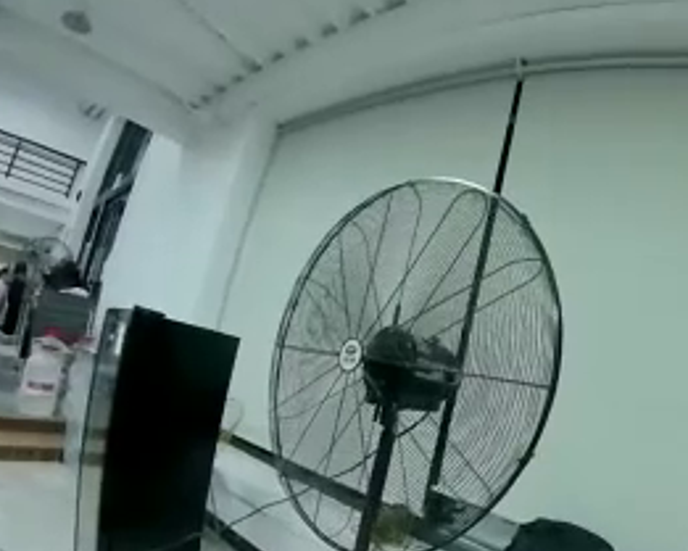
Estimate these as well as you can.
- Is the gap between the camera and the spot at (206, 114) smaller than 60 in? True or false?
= false
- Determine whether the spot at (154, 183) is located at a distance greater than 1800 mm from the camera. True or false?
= true
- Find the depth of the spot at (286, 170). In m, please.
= 2.972
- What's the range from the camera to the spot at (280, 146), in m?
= 3.154
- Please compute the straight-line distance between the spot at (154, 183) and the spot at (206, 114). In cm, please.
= 106.8
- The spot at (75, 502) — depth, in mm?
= 1904
